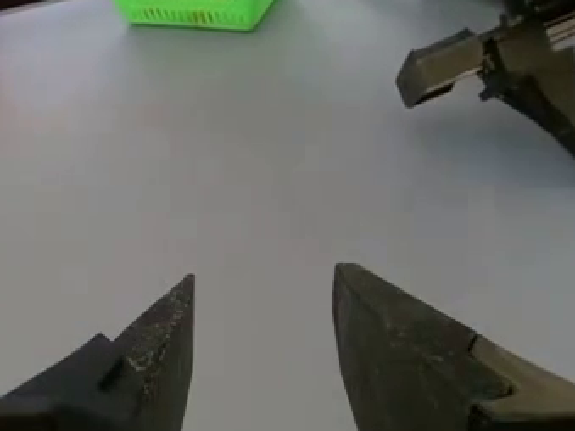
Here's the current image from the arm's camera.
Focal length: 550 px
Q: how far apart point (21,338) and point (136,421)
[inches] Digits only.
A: 9
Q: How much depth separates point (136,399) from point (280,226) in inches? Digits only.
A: 9
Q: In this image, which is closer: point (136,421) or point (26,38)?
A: point (136,421)
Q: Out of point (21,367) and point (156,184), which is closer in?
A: point (21,367)
